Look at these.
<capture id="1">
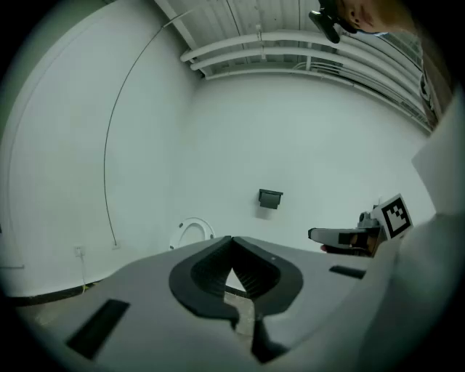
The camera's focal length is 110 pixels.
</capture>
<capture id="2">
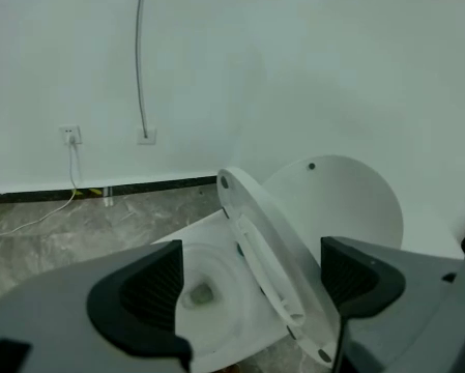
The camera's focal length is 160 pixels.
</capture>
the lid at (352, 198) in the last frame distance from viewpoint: 28.0 cm
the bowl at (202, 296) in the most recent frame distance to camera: 57.4 cm
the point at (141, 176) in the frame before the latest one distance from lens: 87.7 cm
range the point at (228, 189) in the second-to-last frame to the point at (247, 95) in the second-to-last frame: 111.9 cm
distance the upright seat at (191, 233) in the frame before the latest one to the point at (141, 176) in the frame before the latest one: 74.0 cm
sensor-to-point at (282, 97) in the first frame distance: 95.1 cm
